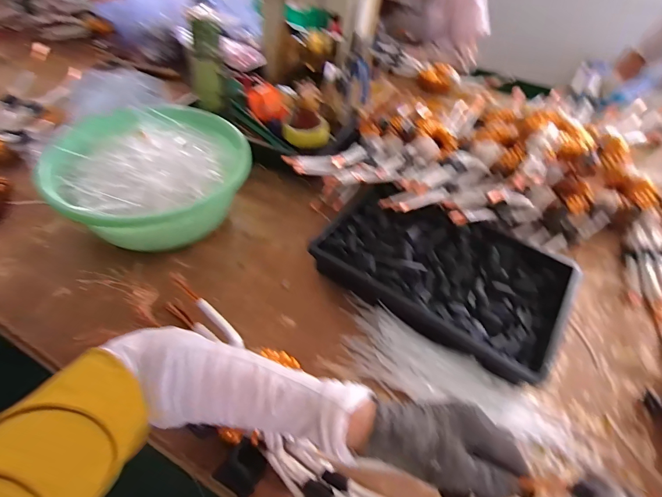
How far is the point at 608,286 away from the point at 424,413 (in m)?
0.551

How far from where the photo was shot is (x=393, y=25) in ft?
4.009

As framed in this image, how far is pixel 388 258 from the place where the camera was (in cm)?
60.3

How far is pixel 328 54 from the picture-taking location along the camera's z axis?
885 millimetres

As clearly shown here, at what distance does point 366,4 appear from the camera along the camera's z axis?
0.809 metres

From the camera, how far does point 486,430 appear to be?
297mm

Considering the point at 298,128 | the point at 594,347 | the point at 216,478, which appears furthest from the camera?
the point at 298,128

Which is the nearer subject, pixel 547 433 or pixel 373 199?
pixel 547 433

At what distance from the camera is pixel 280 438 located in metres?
0.416

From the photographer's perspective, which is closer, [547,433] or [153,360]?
[153,360]

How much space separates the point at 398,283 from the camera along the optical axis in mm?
568

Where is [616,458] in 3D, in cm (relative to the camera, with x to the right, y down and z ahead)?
(35.2, 25.8, 46.4)

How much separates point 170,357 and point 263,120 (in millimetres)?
739

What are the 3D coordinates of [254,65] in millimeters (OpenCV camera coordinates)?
(-215, -514, 1057)

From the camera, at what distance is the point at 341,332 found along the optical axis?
558 millimetres

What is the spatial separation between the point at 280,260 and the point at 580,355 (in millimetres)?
486

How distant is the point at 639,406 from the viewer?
1.668ft

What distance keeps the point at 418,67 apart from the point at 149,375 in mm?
1148

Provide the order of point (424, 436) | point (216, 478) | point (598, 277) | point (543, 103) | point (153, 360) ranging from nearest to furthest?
point (424, 436) < point (153, 360) < point (216, 478) < point (598, 277) < point (543, 103)

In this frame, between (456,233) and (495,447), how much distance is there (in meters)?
0.391

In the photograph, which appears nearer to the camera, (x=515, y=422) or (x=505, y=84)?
(x=515, y=422)

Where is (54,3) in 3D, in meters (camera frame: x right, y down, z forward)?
(-0.846, -0.752, 1.154)

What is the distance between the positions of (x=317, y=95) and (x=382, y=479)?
0.702 metres
